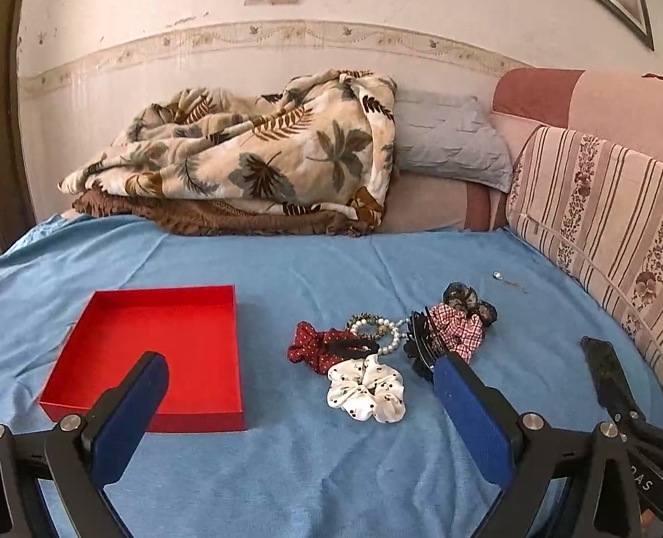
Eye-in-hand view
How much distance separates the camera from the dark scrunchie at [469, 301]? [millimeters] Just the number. 440
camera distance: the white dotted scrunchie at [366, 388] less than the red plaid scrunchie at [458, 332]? Yep
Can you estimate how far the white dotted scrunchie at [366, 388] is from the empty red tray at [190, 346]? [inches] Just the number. 9.1
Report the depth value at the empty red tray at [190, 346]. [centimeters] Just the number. 37.7
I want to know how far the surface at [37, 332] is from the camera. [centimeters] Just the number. 32.1
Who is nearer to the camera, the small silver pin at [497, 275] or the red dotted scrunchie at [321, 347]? red dotted scrunchie
